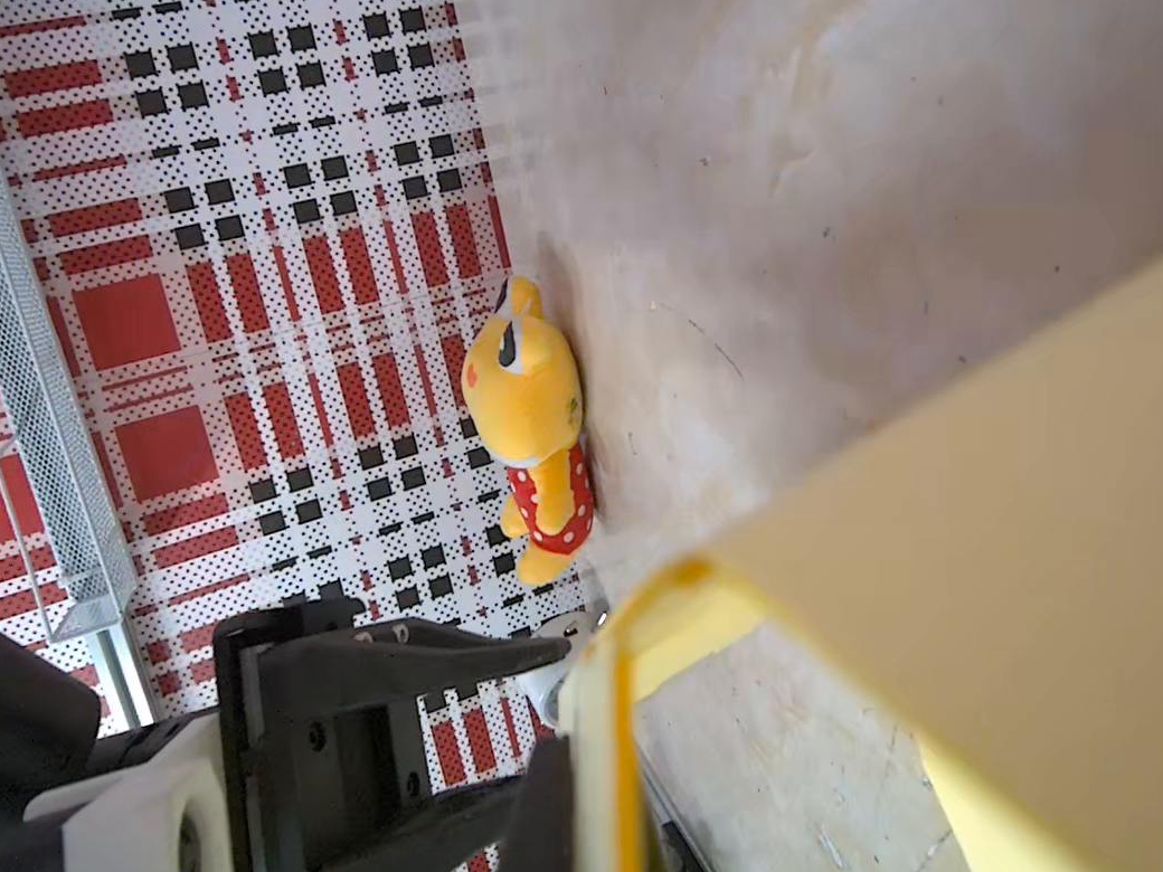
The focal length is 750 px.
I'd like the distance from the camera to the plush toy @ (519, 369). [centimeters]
50 centimeters
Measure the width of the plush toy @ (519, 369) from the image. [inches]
3 inches
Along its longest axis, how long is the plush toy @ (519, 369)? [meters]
0.19 meters
